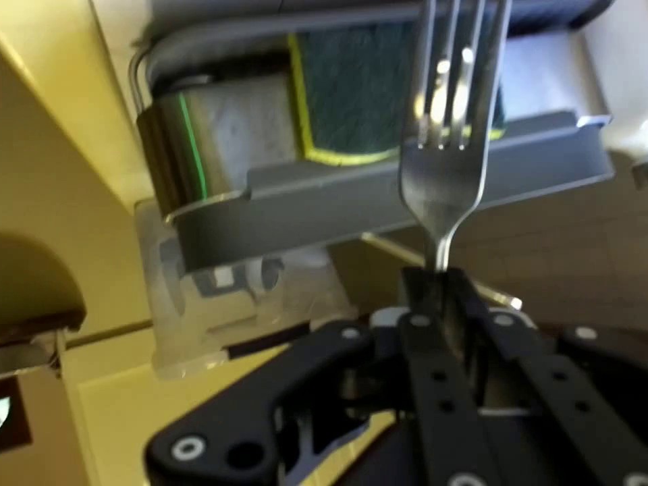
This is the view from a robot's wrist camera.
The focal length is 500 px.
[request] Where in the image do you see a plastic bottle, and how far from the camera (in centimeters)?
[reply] not visible
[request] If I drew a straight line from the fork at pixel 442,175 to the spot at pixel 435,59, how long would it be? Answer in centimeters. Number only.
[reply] 3.4
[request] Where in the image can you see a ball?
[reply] not in frame
